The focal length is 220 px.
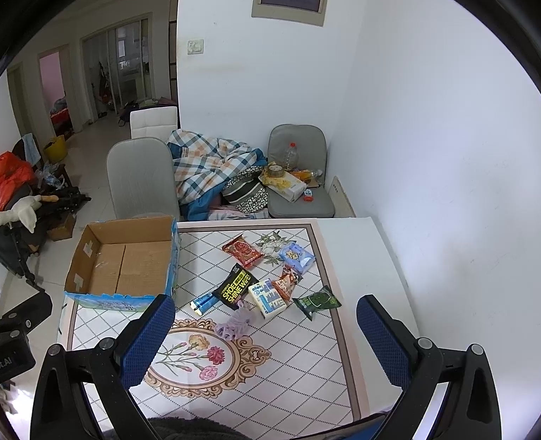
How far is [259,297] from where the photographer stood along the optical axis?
0.523 m

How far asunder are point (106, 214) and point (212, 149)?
48.54 inches

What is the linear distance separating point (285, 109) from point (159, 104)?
3.066 m

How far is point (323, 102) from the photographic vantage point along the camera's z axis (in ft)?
3.823

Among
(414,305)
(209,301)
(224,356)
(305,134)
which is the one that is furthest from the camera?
(305,134)

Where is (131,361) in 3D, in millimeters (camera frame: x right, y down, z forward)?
(-54, 54, 59)

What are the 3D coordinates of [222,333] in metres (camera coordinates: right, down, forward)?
(-0.119, 0.281, 0.480)

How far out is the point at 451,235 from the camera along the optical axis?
0.476 meters

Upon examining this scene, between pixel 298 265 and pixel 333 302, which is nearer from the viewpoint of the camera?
pixel 333 302

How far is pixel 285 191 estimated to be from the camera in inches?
49.26

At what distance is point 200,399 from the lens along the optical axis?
35.8 centimetres

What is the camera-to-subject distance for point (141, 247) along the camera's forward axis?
0.613 meters

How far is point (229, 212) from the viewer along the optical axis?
1.268m

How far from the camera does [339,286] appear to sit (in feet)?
2.022

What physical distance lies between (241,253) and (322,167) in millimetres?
994

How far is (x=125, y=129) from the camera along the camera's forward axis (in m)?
2.800

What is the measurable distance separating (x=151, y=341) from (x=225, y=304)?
18.92 inches

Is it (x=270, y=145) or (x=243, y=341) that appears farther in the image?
(x=270, y=145)

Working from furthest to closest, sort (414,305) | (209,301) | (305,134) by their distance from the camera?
(305,134) → (414,305) → (209,301)

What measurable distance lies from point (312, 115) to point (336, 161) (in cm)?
32.3

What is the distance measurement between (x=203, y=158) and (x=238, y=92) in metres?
0.444

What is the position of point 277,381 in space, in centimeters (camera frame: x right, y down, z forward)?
(2.0, 38.2, 41.5)

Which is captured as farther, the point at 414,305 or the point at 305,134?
the point at 305,134
